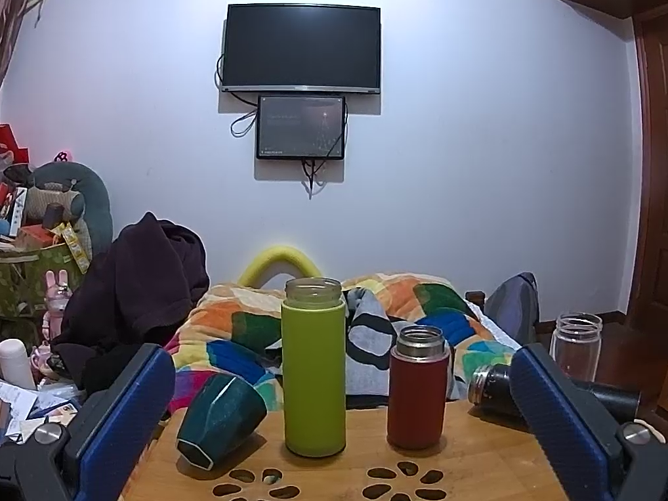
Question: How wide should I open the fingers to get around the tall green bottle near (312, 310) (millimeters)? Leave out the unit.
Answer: 59

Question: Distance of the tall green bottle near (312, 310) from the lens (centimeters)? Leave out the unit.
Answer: 35.4

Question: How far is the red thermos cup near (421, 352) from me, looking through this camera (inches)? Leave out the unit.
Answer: 14.8

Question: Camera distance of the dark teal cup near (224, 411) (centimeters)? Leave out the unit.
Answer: 34.8

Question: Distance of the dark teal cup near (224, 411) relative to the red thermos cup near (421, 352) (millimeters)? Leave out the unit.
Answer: 199

